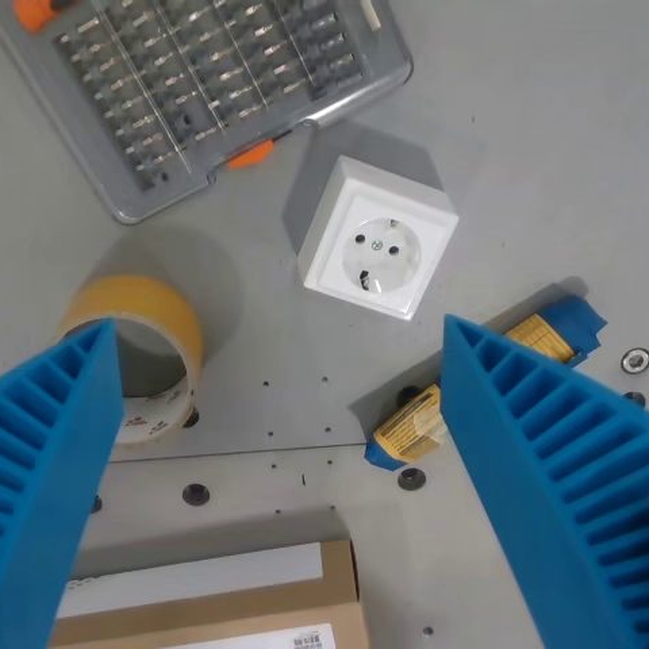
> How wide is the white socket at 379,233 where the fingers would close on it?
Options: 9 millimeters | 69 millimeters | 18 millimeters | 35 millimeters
69 millimeters
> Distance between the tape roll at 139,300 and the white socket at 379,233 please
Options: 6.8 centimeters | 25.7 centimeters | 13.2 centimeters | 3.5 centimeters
13.2 centimeters
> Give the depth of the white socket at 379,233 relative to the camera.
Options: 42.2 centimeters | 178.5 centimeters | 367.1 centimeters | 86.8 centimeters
42.2 centimeters
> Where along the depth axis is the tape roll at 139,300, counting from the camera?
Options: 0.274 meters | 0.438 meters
0.438 meters
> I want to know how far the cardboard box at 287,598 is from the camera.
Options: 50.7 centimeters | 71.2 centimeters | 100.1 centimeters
50.7 centimeters
